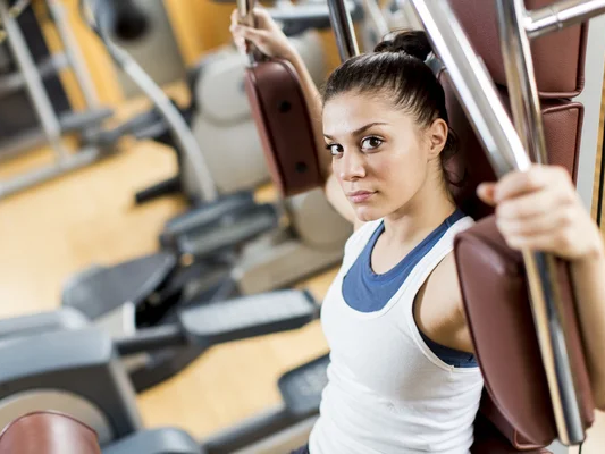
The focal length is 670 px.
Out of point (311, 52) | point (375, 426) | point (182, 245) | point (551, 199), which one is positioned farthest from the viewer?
point (311, 52)

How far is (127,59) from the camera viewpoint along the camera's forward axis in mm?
3023

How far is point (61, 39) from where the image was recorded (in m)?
4.52

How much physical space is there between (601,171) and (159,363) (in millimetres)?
1858

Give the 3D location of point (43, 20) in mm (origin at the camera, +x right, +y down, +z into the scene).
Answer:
(-1883, -1499, 4890)

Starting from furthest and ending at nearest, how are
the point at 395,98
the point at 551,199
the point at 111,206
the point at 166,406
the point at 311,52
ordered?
the point at 111,206 → the point at 311,52 → the point at 166,406 → the point at 395,98 → the point at 551,199

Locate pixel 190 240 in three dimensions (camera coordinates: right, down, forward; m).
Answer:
(-0.47, 0.05, 2.82)

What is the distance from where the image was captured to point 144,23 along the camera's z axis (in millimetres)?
2989

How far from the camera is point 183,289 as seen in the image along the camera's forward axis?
2794 millimetres

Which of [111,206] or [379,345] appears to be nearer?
[379,345]

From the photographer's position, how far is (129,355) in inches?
63.9

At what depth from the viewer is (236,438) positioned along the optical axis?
188cm

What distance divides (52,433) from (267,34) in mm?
760

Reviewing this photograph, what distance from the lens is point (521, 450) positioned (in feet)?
3.40

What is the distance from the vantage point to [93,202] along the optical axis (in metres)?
4.08

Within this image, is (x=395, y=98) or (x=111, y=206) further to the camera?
(x=111, y=206)

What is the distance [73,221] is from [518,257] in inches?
142

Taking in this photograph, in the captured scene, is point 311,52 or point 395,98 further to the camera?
point 311,52

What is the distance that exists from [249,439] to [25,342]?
70cm

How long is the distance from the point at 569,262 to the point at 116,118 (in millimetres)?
5062

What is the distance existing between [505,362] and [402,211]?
0.37 metres

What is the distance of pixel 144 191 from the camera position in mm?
3891

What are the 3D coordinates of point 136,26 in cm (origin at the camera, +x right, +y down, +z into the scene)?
(-71, -86, 289)
